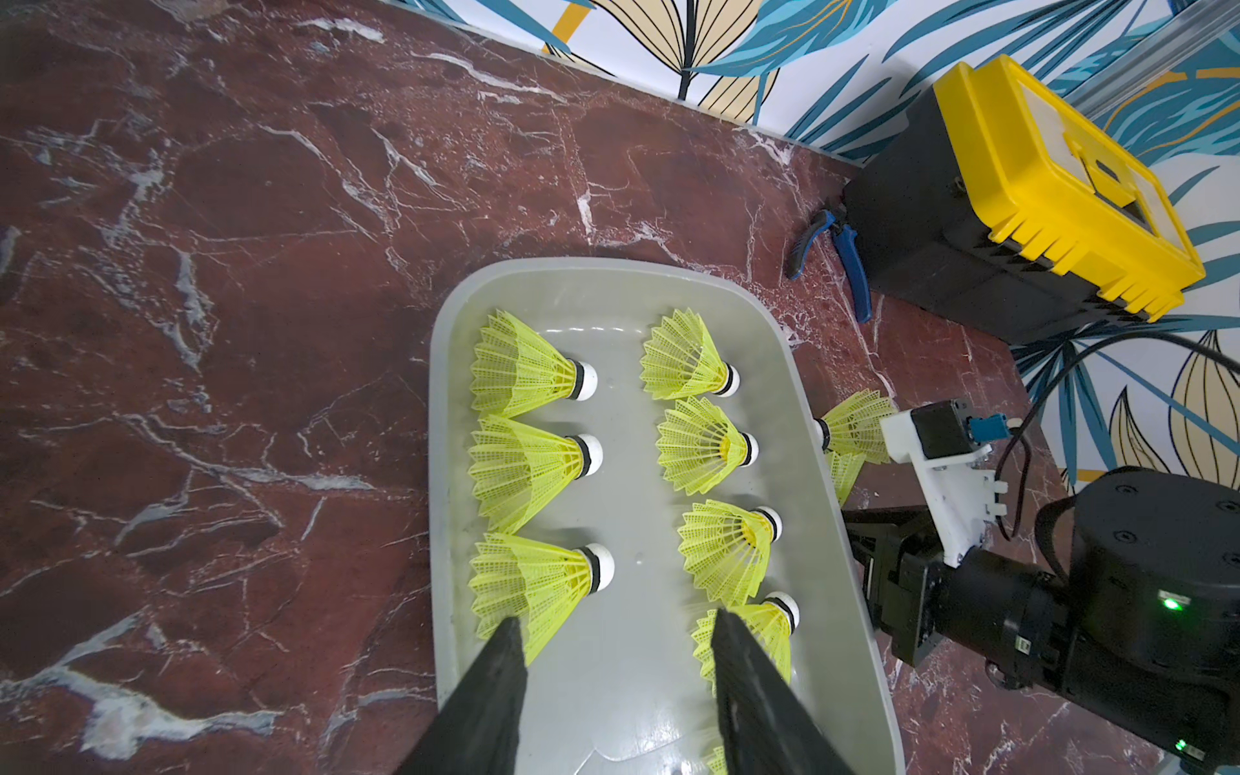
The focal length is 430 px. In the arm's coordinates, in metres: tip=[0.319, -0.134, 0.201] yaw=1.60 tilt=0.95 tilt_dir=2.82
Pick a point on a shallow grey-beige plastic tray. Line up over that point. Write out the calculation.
Shallow grey-beige plastic tray: at (624, 483)
Where the gripper would land: (482, 603)
Error right in the image ~ 0.092 m
Error up in the image ~ 0.070 m
Image right, in the arm's axes = (cos(yaw), sin(yaw)) = (cos(1.60), sin(1.60)) = (-0.029, 1.000)
Image up, in the arm's axes = (-sin(yaw), cos(yaw)) = (-1.000, -0.029)
Move = error right * image right + error up * image up = 0.092 * (-0.029, 1.000) + 0.070 * (-1.000, -0.029) = (-0.073, 0.090) m
New position = tip + move = (0.319, -0.134) + (-0.073, 0.090) = (0.246, -0.044) m
Length of the move = sqrt((-0.073)**2 + 0.090**2) = 0.116 m
Lined up to begin with (within 0.02 m)? 0.116 >= 0.02, so no
